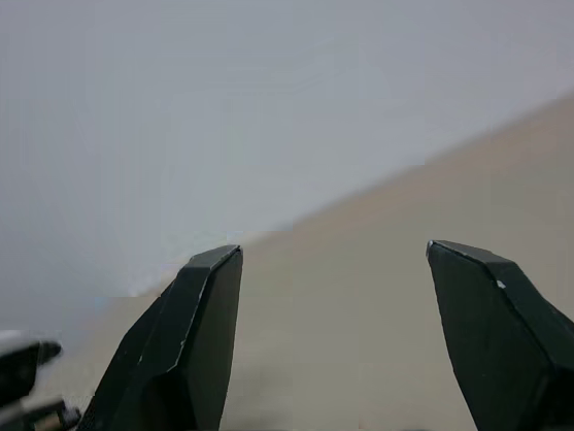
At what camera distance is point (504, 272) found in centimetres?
7.4

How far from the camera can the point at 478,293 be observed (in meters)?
0.077

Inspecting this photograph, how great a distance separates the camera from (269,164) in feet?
2.520

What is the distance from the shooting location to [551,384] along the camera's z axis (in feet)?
0.199

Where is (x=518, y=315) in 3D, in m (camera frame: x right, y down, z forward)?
(0.038, 0.016, 0.066)

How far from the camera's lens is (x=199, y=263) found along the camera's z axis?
8.1 centimetres

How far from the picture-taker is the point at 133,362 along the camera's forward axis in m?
0.061

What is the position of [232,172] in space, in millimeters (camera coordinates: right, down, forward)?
(-106, -83, 791)

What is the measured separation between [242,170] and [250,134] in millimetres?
75

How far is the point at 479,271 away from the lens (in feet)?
0.252

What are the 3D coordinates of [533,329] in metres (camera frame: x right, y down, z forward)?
(0.039, 0.018, 0.064)

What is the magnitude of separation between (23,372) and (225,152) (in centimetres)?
55.3

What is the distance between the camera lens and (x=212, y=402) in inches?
2.81

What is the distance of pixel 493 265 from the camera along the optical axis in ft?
0.250
